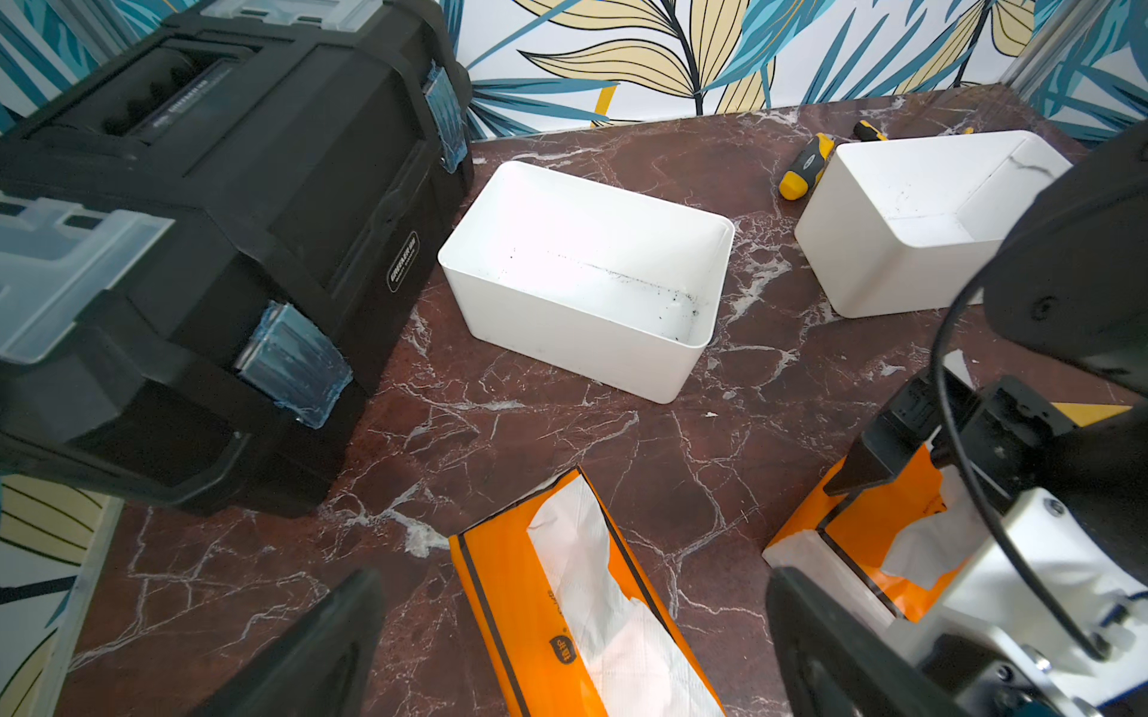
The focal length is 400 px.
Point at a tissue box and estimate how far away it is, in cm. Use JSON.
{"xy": [532, 616], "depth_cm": 20.7}
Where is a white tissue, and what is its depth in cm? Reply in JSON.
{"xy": [647, 683], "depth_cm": 19.6}
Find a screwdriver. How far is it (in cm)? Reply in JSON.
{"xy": [807, 168], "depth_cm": 48.2}
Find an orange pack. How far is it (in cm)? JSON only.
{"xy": [544, 678], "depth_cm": 19.5}
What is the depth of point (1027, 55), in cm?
62.2
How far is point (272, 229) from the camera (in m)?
0.223
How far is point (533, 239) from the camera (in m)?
0.430
